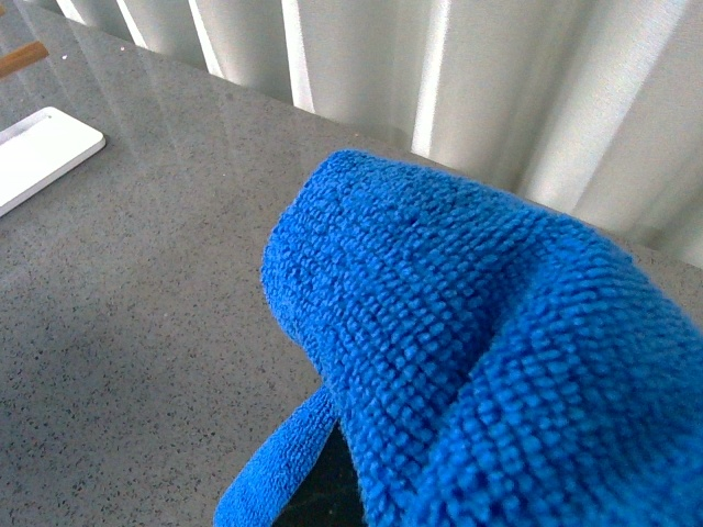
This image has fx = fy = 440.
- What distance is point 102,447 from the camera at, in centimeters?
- 31.1 cm.
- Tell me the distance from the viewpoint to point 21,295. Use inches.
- 15.4 in.
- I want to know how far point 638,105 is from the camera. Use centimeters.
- 32.7 cm.
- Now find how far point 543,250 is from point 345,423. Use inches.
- 1.5 in.
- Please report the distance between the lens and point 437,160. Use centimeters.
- 48.8 cm.
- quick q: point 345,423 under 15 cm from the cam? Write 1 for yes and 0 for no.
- 1
